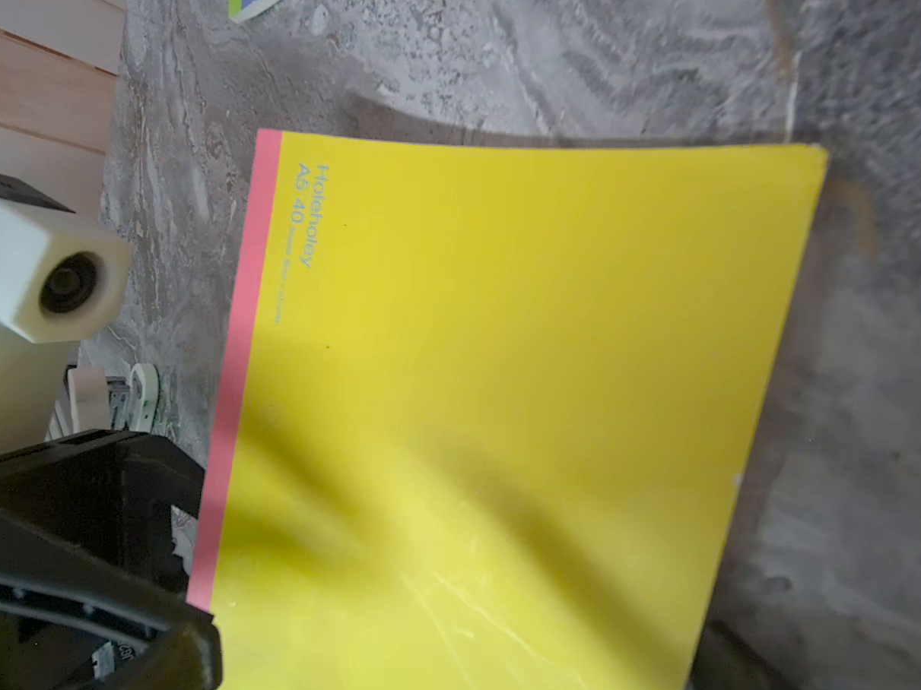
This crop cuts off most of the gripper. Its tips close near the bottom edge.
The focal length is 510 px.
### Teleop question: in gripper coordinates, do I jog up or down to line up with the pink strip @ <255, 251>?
up

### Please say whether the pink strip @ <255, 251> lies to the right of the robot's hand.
no

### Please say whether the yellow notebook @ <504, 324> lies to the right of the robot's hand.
yes

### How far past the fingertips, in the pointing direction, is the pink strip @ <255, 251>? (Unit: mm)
97 millimeters

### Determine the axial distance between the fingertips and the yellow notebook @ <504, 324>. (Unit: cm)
5 centimeters

